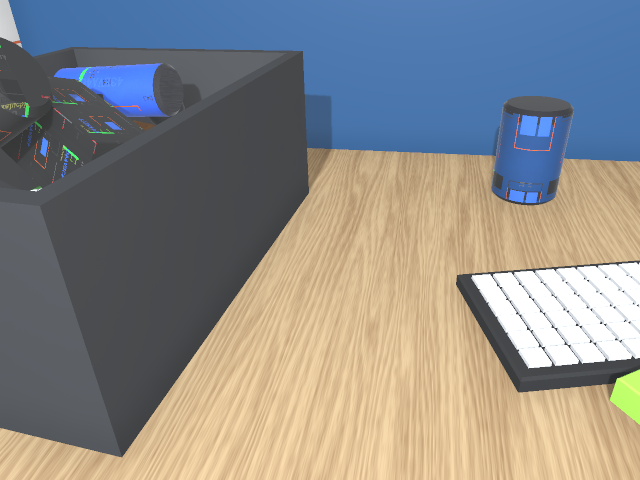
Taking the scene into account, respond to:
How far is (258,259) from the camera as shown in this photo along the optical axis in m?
0.504

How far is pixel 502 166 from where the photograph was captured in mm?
597

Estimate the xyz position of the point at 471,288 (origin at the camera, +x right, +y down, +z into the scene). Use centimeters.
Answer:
(12.8, 4.1, 43.5)

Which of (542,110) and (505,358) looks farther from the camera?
(542,110)

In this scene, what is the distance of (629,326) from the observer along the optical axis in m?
0.382

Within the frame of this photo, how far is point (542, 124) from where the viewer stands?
55.0cm

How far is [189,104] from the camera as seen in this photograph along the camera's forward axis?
24.40 inches

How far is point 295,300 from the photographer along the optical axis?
45.1cm

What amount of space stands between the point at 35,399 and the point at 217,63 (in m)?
0.408

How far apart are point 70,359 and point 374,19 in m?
0.581

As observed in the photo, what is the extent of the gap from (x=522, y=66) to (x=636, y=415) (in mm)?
495

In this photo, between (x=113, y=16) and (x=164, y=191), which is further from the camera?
(x=113, y=16)

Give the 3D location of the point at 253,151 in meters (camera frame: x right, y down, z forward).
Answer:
(-0.060, -0.079, 0.463)

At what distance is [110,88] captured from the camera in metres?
0.529

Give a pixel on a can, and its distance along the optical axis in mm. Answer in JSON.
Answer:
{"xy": [133, 87], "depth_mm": 521}

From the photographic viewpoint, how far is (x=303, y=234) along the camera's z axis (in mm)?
556

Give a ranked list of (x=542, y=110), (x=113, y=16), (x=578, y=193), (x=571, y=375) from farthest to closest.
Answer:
1. (x=113, y=16)
2. (x=578, y=193)
3. (x=542, y=110)
4. (x=571, y=375)

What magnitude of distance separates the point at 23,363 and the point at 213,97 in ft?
0.735
